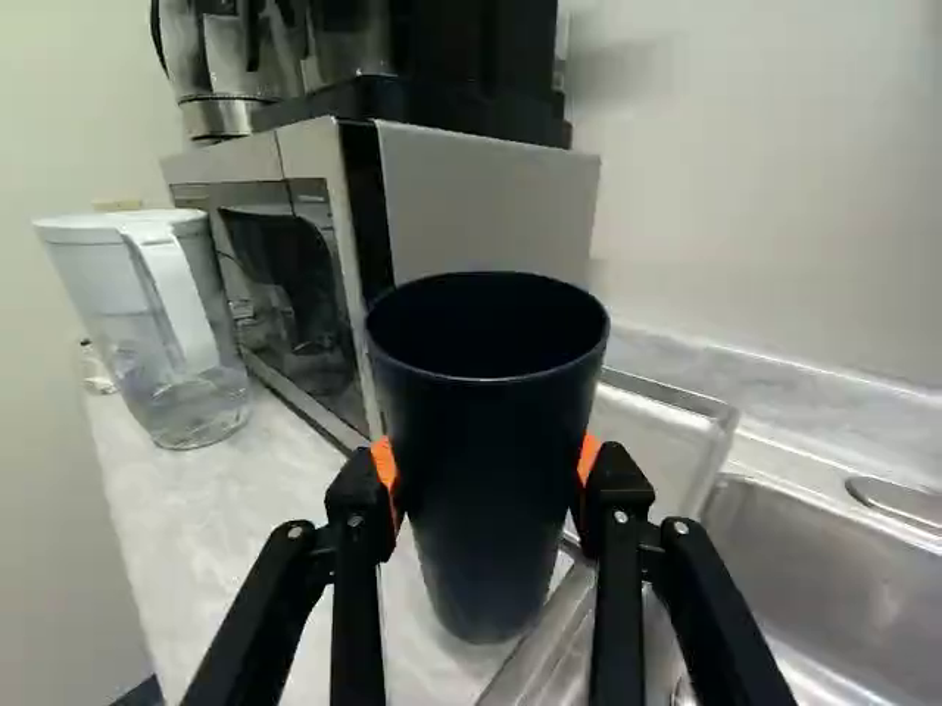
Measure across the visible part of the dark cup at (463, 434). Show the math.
Real span ≈ 14.9 cm
Opposite edges: (429, 593), (499, 272)
Span in the image = √((499 - 429)² + (593 - 272)²) = 329 px
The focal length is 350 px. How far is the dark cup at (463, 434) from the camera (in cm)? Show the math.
Depth = focal length · real span / span in the image = 350 · 14.9 / 329 = 15.9 cm
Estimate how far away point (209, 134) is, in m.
0.453
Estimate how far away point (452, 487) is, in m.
0.113
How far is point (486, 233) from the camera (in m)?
0.333
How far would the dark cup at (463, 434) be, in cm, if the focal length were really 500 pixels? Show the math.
Depth = focal length · real span / span in the image = 500 · 14.9 / 329 = 22.6 cm
